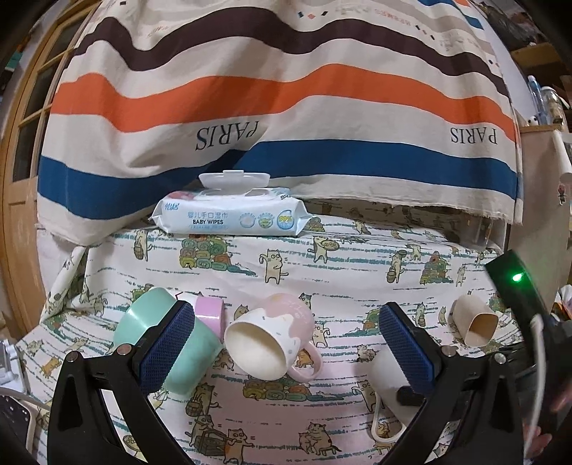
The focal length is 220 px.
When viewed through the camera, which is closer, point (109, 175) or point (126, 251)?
point (109, 175)

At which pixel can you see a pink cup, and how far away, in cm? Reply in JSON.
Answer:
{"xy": [211, 313], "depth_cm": 25.8}

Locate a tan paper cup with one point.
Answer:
(475, 322)

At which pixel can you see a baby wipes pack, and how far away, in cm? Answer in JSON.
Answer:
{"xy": [228, 215], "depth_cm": 27.3}

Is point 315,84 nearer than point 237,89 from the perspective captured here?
No

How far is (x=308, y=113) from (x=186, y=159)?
7.92 inches

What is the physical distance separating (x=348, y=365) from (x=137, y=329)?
0.258 metres

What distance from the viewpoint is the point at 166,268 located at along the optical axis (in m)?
0.289

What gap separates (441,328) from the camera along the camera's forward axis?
1.070 feet

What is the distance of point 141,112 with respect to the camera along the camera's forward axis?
8.41 inches

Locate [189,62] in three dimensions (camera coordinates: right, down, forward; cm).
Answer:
(-13.0, -24.1, 20.6)

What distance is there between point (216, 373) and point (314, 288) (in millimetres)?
184

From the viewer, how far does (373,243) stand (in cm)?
32.3

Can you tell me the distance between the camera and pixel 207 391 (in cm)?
18.7

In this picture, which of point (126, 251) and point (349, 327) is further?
point (349, 327)

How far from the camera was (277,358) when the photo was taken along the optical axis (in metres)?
0.227

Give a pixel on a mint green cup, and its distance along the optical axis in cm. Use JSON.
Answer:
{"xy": [140, 316], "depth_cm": 15.9}

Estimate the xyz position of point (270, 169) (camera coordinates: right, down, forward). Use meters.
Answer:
(-0.025, -0.116, 0.353)

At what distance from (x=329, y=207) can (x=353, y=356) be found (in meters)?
0.299

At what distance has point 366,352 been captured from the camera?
0.921 feet

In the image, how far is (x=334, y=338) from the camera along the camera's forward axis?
0.318 meters
